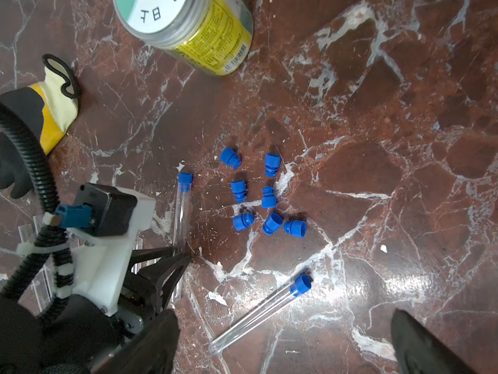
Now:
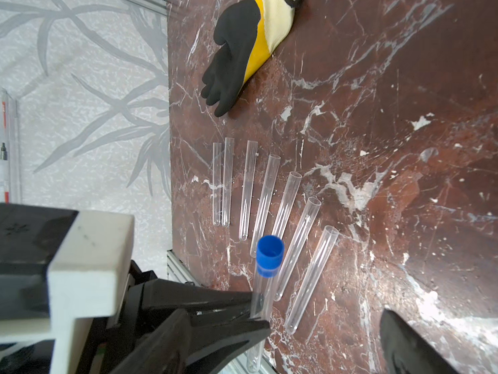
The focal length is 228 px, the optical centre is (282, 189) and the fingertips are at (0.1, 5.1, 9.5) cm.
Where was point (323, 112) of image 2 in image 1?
[123, 171]
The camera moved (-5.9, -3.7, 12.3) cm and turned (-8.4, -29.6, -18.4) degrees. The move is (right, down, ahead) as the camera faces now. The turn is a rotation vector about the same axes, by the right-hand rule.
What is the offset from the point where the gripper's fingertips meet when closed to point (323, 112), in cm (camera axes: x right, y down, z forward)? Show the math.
Match in image 1: (123, 171)
Lens distortion: small
Corrected for the turn = (123, 171) rotated by (8.4, 29.6, 18.4) degrees = (273, 117)
Shift in x = 273 − 323 = -50 px
Pixels from centre = 273 − 282 = -9 px
Depth = (focal length × move right − pixels from centre × move ahead) / shift = (228 × (-5.9) − (-9) × 12.3) / (-50) = (-1345.2 − (-110.7)) / (-50) = -1234.5 / (-50) = 24.7 cm
Right of the camera ≈ 4.5 cm
Down from the camera ≈ -7.8 cm
Offset = (right, down, depth) − fingertips = (4.5, -7.8, 24.7) − (0.1, 5.1, 9.5) = (4.4, -12.9, 15.2) cm
Between the fingers? no
